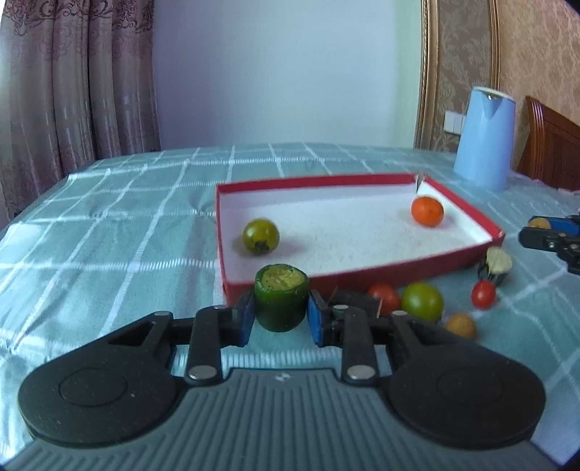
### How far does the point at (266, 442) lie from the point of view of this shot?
3.9 centimeters

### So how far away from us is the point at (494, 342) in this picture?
15.4 centimeters

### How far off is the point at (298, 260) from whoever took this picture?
25.3 centimeters

